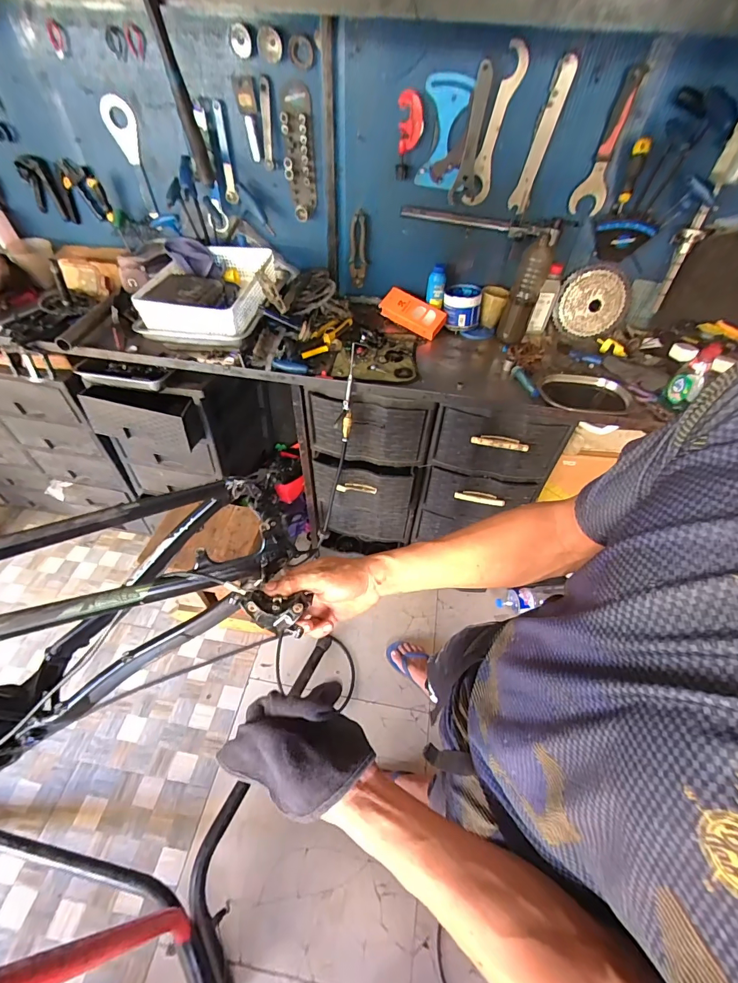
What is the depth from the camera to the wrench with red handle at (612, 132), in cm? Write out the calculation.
Edges: (646, 65), (574, 215)
Physical size parallel to the image plane ≈ 35.7 cm
Size in pixels = √((646 - 574)² + (215 - 65)²) = 166 px
Focal length ≈ 400 px
Distance from the camera = focal length · physical size / size in pixels = 400 · 35.7 / 166 = 86.0 cm
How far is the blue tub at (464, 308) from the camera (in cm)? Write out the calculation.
Edges: (462, 284), (462, 332)
Physical size parallel to the image plane ≈ 13.5 cm
Size in pixels = 332 - 284 = 48 px
Distance from the camera = focal length · physical size / size in pixels = 400 · 13.5 / 48 = 112.5 cm
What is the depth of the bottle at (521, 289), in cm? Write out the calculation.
Edges: (547, 233), (506, 345)
Physical size parallel to the image plane ≈ 30.8 cm
Size in pixels = √((547 - 506)² + (345 - 233)²) = 119 px
Distance from the camera = focal length · physical size / size in pixels = 400 · 30.8 / 119 = 103.5 cm
